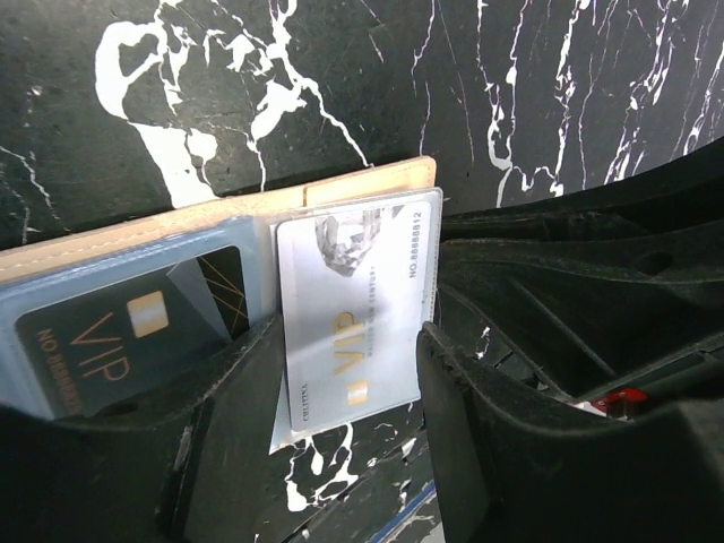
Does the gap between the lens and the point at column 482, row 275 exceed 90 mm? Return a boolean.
true
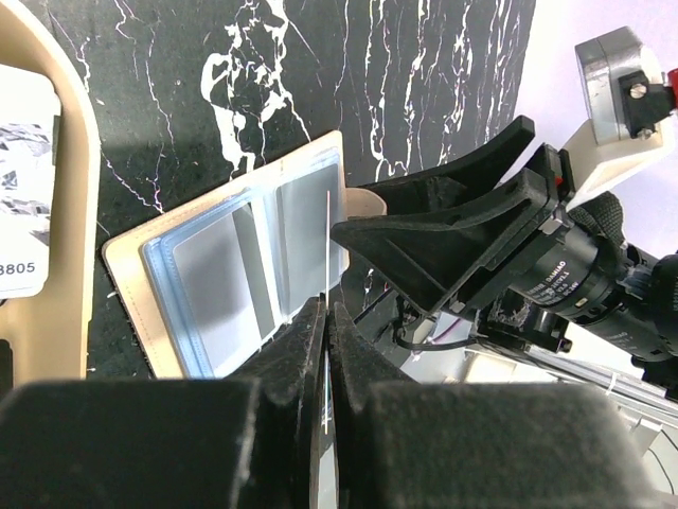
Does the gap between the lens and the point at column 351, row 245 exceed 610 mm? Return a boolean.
false
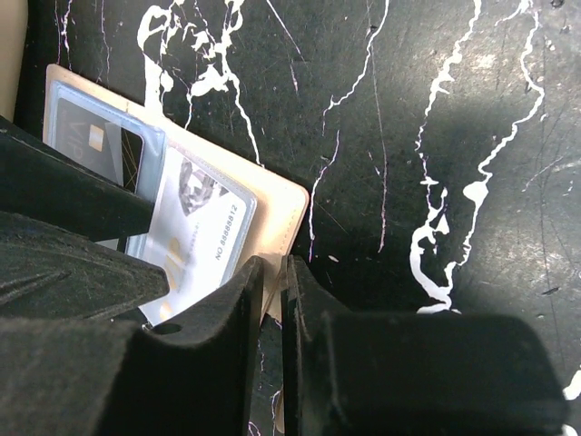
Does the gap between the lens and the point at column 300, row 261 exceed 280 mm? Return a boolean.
false
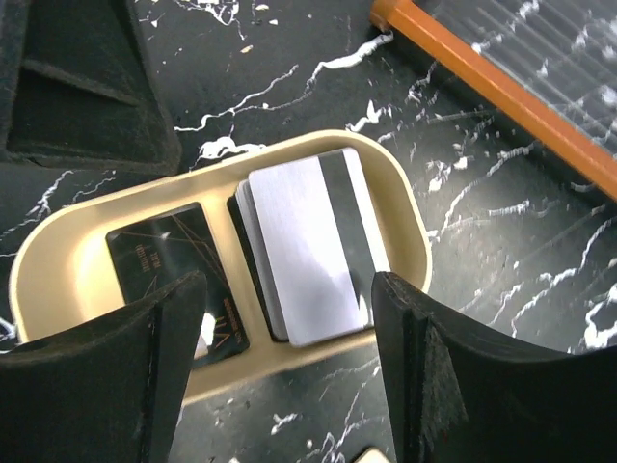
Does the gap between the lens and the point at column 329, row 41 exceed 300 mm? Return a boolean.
false
